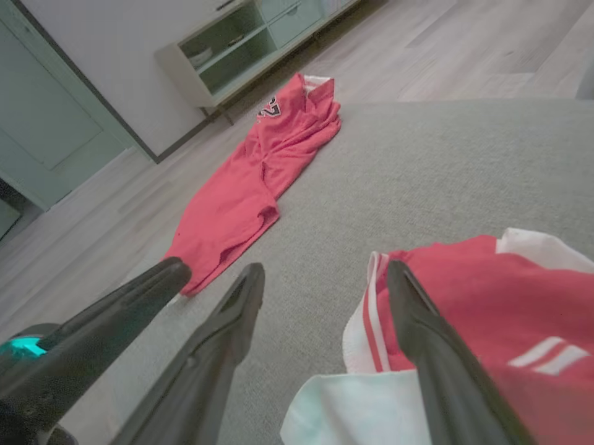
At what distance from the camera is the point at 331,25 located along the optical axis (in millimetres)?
2572

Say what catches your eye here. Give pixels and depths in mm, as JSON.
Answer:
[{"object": "cabinet", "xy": [235, 49], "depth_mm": 1985}]

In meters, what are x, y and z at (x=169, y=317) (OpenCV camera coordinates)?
(-0.128, 0.097, 0.312)

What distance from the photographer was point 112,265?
1.450 metres

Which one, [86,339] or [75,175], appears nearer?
[86,339]

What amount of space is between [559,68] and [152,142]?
2.105 metres

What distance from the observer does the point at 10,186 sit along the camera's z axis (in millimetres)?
2631

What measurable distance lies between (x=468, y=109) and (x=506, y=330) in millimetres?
279

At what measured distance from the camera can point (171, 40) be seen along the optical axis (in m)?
1.953

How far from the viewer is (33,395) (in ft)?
0.363

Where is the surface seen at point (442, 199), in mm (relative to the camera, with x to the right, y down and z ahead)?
(111, -17, 228)

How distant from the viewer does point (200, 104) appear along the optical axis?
6.723ft

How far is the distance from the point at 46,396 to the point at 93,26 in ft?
7.260

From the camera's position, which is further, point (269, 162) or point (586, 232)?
point (269, 162)

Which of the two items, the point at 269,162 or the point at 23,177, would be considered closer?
the point at 269,162

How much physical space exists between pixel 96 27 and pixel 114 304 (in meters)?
2.187

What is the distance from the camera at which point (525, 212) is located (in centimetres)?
18.5

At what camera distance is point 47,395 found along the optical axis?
4.47 inches
